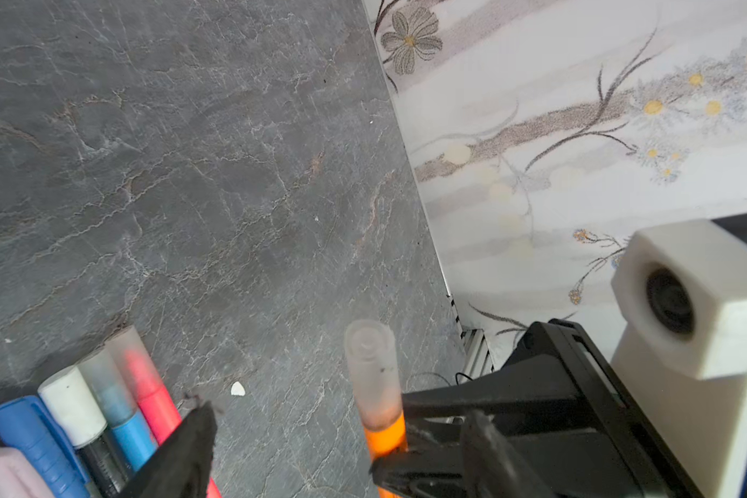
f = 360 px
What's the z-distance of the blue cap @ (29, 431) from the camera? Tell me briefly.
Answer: The depth of the blue cap @ (29, 431) is 15.5 cm.
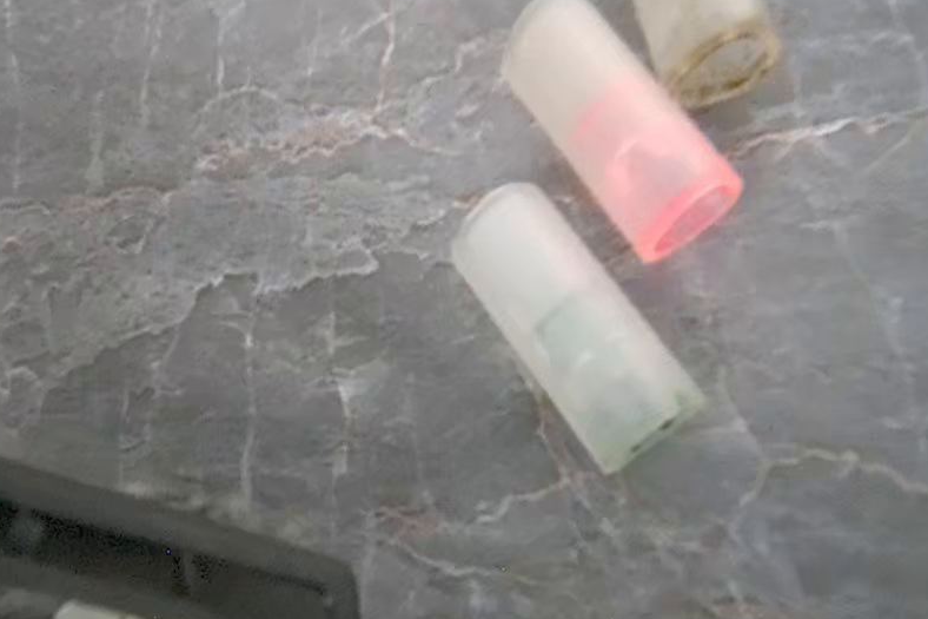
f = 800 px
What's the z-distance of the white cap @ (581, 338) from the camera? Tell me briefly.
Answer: The depth of the white cap @ (581, 338) is 9.9 cm.
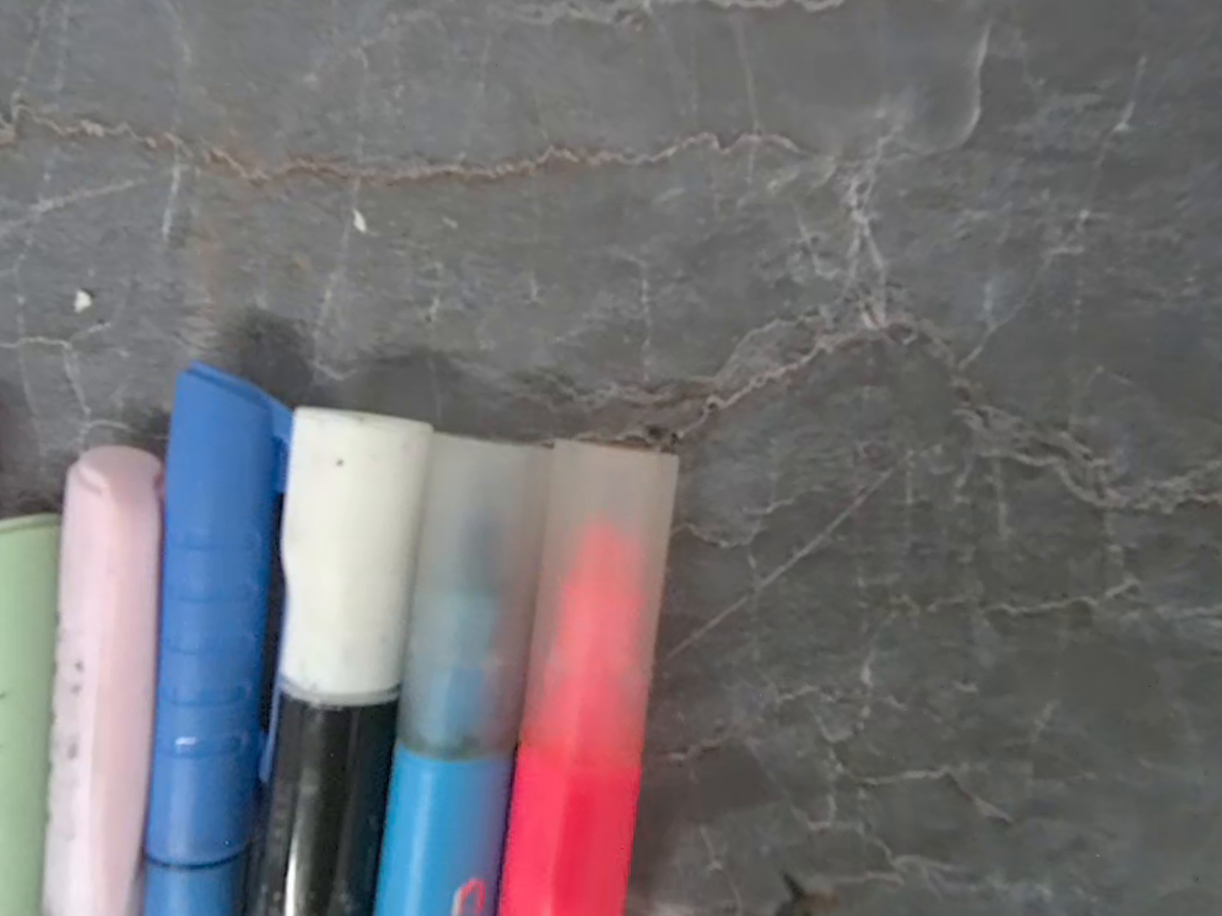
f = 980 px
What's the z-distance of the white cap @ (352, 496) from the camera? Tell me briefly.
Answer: The depth of the white cap @ (352, 496) is 11.8 cm.
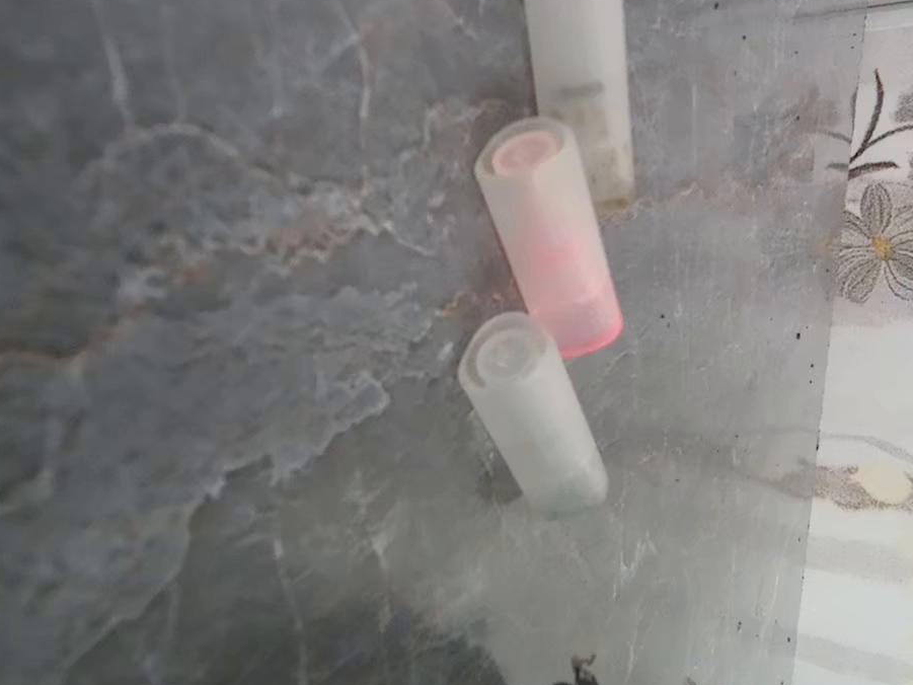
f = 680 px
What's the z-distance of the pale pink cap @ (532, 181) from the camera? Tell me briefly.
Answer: The depth of the pale pink cap @ (532, 181) is 9.8 cm.
